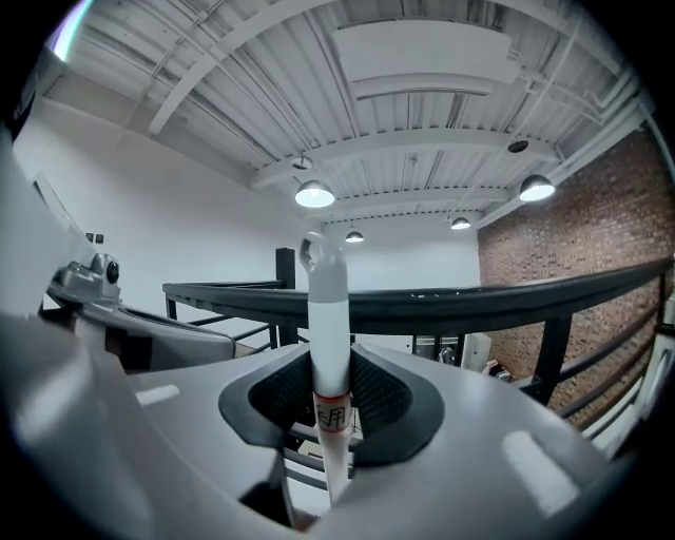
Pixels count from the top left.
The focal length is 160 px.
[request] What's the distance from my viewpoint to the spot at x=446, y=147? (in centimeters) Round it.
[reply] 158 cm.
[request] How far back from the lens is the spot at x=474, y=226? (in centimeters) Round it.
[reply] 426 cm.
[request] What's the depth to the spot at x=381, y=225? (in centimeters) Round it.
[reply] 528 cm.
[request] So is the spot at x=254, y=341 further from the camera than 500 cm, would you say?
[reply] No.
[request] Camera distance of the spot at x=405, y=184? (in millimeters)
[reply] 3184 mm.
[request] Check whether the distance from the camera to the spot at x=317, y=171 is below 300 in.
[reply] Yes.
